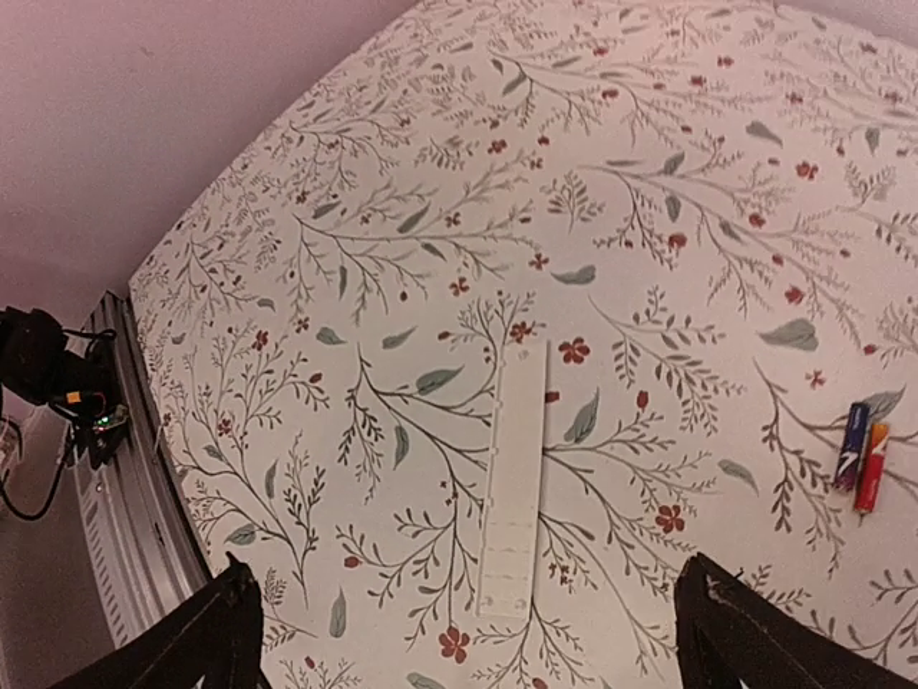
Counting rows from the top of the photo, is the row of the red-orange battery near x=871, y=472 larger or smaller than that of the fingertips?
Smaller.
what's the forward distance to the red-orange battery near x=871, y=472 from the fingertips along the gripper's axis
6 centimetres.
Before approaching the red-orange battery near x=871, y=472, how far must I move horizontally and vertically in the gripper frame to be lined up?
19 centimetres to the right, 4 centimetres down.
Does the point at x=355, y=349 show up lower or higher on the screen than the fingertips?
Higher.
